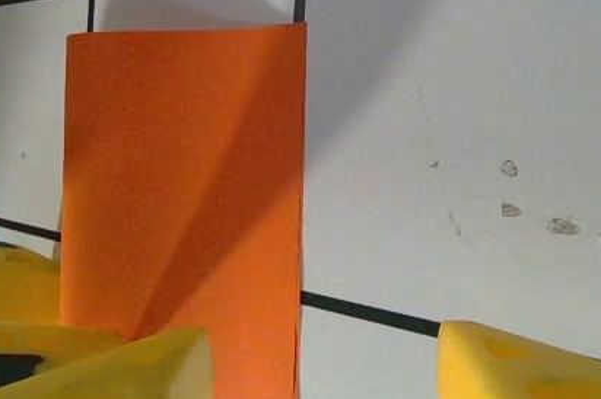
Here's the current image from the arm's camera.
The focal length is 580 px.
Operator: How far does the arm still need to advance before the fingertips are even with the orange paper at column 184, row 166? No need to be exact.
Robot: Approx. 9 cm.
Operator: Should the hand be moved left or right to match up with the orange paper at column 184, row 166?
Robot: Left.
